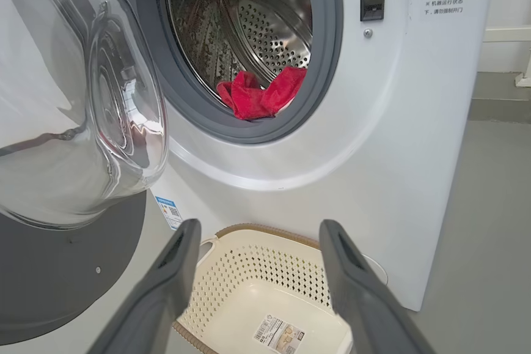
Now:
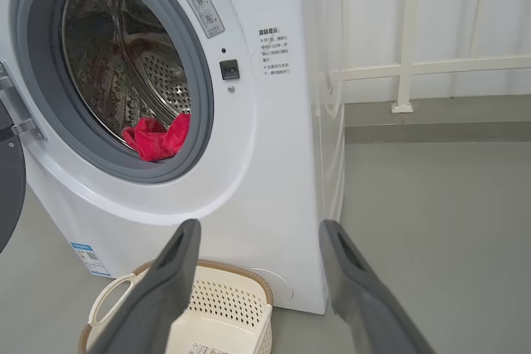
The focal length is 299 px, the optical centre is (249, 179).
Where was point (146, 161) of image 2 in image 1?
[241, 120]
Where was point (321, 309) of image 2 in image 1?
[417, 306]
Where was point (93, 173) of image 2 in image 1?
[185, 128]
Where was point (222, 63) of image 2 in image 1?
[364, 0]
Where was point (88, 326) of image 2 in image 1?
hidden
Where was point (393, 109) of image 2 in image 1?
[519, 81]
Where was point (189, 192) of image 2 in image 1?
[287, 156]
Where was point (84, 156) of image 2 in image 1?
[179, 109]
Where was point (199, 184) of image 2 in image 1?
[301, 148]
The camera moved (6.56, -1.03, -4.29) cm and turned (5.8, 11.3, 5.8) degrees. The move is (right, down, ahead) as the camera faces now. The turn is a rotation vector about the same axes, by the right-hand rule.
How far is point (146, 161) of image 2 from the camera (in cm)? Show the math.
Match in image 1: (241, 120)
Lens distortion: small
Corrected for the turn = (241, 120) rotated by (-5.8, -11.3, -5.8) degrees = (177, 154)
Parallax in x = 177 - 146 = 31 px
Pixels from centre = 177 - 249 = -72 px
Depth = (focal length × move right - pixels from centre × move ahead) / parallax = (299 × 6.56 - (-72) × (-4.29)) / 31 = (1961.44 - 308.88) / 31 = 1652.56 / 31 = 53.3 cm
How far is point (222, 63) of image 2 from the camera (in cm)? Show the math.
Match in image 1: (364, 0)
Lens distortion: small
Corrected for the turn = (364, 0) rotated by (-5.8, -11.3, -5.8) degrees = (281, 39)
Parallax in x = 281 - 222 = 59 px
Pixels from centre = 281 - 249 = 32 px
Depth = (focal length × move right - pixels from centre × move ahead) / parallax = (299 × 6.56 - 32 × (-4.29)) / 59 = (1961.44 - (-137.28)) / 59 = 2098.72 / 59 = 35.6 cm
